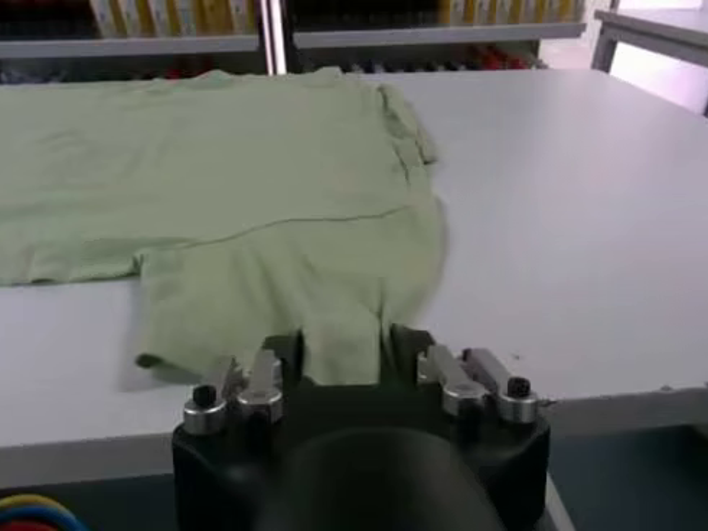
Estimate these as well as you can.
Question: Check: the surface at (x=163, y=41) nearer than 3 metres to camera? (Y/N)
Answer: Y

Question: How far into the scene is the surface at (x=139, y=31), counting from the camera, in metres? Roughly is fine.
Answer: roughly 1.5 metres

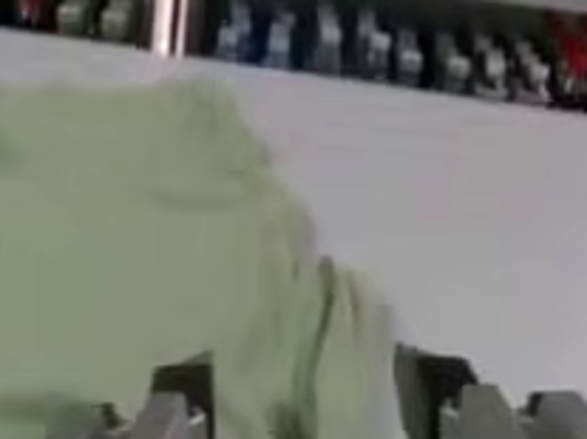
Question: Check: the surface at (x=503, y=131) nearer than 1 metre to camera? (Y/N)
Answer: Y

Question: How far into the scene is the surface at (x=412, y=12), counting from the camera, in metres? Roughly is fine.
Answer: roughly 1.7 metres

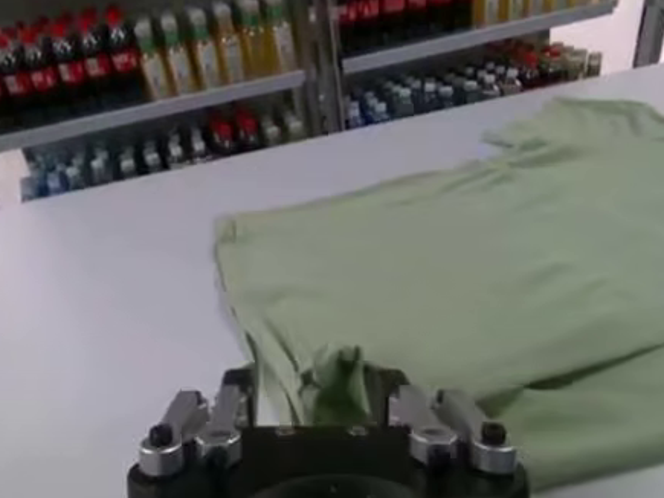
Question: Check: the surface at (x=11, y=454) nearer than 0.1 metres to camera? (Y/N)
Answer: N

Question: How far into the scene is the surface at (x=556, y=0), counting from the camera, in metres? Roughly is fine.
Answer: roughly 1.5 metres

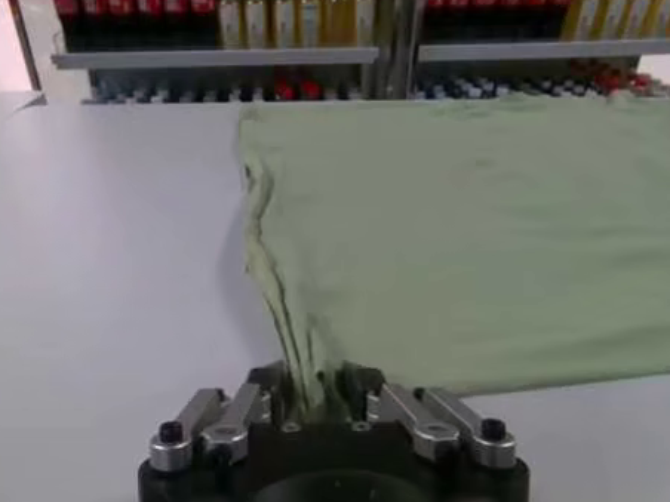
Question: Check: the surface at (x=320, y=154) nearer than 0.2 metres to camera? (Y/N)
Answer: N

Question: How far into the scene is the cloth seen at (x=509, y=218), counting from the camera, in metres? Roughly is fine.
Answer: roughly 0.4 metres

